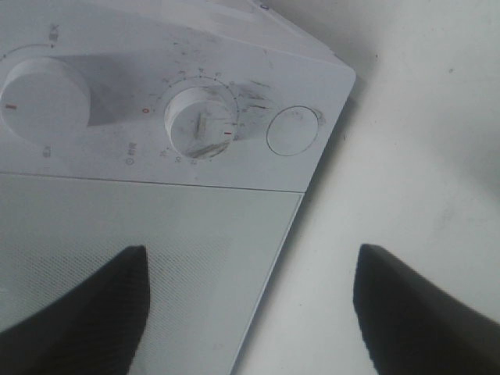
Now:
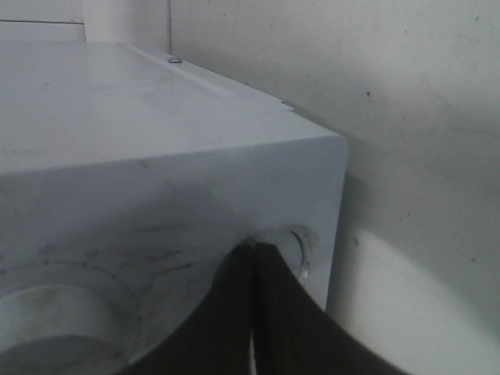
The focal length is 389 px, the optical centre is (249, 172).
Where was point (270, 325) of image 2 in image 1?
on the gripper
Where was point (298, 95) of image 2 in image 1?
[339, 49]
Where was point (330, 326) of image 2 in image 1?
on the gripper
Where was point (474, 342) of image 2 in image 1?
[382, 183]
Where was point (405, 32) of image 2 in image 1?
[403, 28]
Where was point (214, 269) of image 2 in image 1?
[274, 115]
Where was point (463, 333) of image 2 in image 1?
[379, 179]
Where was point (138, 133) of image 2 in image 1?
[260, 38]
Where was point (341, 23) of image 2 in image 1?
[375, 13]
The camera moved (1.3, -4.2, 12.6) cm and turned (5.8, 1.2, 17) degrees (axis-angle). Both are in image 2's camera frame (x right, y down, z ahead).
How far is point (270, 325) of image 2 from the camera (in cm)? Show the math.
Match in image 1: it moves with the camera, so can't triangulate
Depth ≈ 7.7 cm
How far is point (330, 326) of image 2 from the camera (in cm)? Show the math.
Match in image 1: it moves with the camera, so can't triangulate
Depth ≈ 7.5 cm
